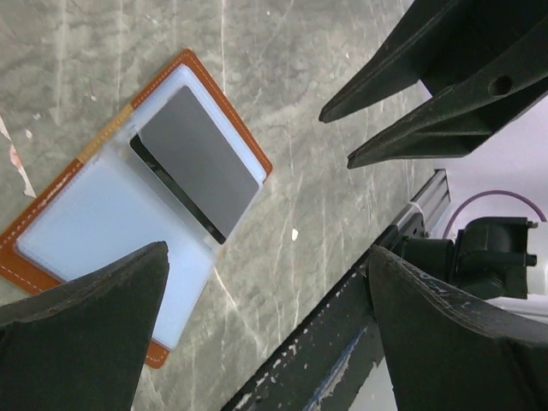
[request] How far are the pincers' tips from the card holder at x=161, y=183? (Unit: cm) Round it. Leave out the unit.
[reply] 9
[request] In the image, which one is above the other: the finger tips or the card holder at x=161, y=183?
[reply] the card holder at x=161, y=183
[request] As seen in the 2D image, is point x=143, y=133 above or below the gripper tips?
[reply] above
